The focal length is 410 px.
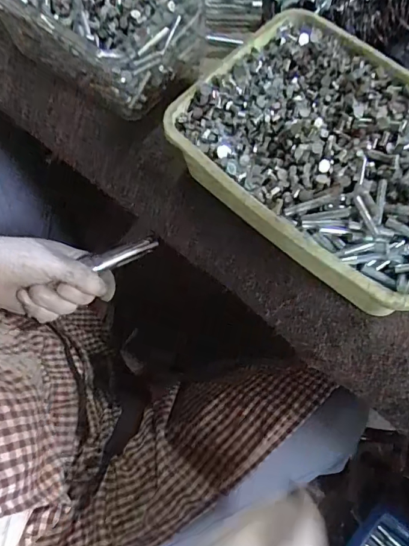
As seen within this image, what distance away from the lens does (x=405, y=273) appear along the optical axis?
228 millimetres

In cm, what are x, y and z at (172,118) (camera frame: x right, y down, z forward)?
(-1.9, -9.4, 28.7)

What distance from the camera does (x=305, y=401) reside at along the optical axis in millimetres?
366

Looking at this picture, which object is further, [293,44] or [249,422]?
[249,422]

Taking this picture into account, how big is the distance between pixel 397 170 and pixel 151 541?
354mm

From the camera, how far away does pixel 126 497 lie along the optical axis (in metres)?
0.35

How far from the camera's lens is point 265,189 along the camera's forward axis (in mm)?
254

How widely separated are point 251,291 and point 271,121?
0.11 metres

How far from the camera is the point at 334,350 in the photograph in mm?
259

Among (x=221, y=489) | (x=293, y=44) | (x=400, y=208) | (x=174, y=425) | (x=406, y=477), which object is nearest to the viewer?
(x=400, y=208)

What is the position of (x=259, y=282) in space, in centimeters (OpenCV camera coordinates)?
(3.9, 1.0, 28.6)

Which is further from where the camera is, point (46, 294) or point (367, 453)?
point (367, 453)

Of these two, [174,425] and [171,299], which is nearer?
[174,425]

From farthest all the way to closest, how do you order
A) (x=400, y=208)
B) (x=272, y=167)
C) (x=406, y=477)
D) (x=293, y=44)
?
(x=406, y=477), (x=293, y=44), (x=272, y=167), (x=400, y=208)

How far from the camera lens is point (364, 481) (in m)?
0.62

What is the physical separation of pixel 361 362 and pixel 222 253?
12.4cm

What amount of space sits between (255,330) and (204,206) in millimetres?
482

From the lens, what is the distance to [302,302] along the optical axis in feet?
0.88

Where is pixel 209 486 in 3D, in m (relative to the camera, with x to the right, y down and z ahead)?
(0.004, 0.198, 0.348)

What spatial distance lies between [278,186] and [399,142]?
0.245 ft

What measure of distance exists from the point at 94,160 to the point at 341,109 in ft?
0.67

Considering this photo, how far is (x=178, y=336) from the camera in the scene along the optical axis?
79.2 cm

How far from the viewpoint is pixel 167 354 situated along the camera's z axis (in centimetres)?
80.0
